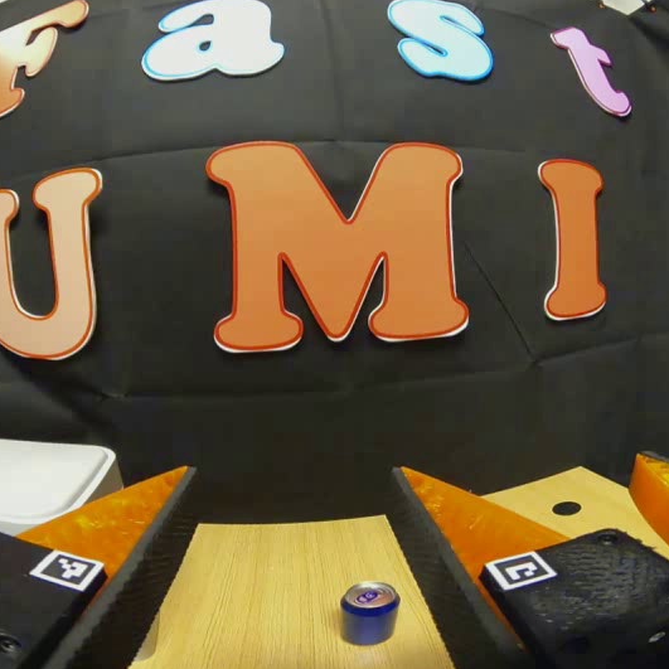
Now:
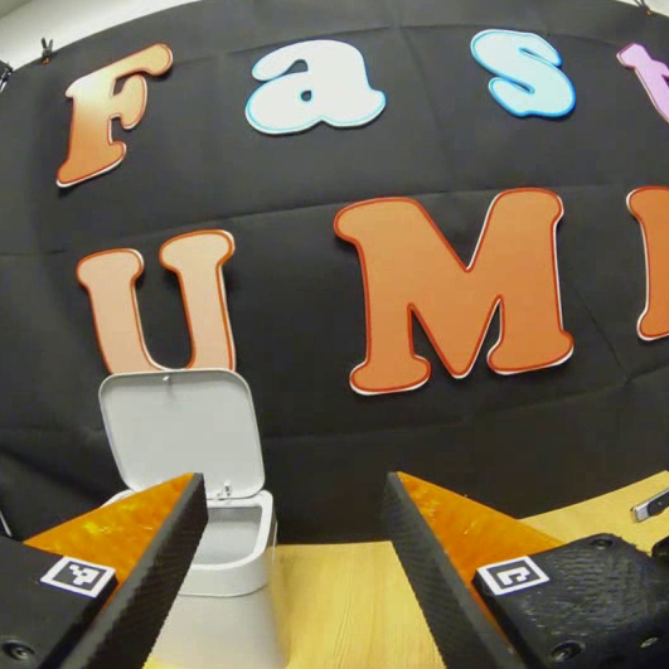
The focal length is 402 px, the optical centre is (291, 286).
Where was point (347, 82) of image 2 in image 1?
[249, 34]
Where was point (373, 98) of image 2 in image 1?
[272, 50]
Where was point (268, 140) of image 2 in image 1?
[159, 86]
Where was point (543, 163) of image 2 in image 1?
[447, 123]
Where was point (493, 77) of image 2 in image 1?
[404, 38]
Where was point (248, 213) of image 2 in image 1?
[125, 154]
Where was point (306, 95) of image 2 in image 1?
[205, 45]
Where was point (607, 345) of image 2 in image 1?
[511, 323]
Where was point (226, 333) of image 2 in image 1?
[88, 276]
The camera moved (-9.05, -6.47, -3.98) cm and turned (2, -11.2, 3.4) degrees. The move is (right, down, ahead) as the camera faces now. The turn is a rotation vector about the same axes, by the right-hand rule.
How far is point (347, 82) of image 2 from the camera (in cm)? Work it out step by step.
Same point in image 1: (249, 34)
Lens distortion: too large to triangulate
Depth ≈ 66.5 cm
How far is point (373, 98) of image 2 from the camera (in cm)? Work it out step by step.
Same point in image 1: (272, 50)
Lens distortion: too large to triangulate
Depth ≈ 65.0 cm
